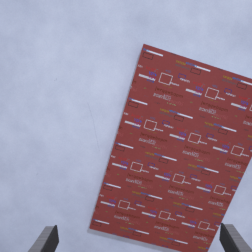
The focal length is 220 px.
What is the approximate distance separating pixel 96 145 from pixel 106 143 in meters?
0.013

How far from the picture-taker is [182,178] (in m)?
0.255

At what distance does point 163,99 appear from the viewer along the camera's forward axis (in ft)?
0.764

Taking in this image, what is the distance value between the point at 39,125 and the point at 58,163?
2.01 inches

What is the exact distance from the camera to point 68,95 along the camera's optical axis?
247 mm

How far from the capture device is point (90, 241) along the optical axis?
11.62 inches

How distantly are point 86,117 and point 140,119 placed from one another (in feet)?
0.210

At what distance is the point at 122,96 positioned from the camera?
24.6 cm

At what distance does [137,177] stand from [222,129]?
0.367ft

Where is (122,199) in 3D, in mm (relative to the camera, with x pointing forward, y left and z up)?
(265, 4, -90)

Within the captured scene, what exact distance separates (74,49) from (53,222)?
0.220m

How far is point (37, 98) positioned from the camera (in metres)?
0.249

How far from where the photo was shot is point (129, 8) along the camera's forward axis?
8.77 inches

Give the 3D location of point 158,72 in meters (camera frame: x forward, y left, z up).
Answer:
(0.226, -0.034, 0.056)

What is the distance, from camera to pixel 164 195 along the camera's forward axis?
26.1 centimetres

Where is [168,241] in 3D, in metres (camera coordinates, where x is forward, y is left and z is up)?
(0.277, -0.055, -0.149)

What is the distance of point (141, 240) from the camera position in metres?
0.278
